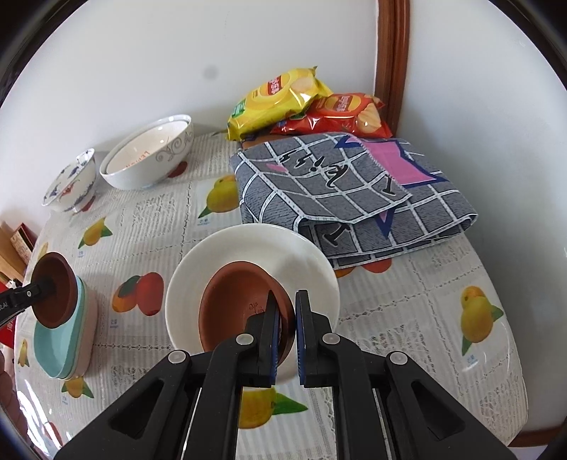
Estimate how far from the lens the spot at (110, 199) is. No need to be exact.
Roughly 31 cm.
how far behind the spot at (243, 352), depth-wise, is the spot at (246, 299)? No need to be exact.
6 cm behind.
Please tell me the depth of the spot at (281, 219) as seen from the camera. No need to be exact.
I'd say 17 cm.
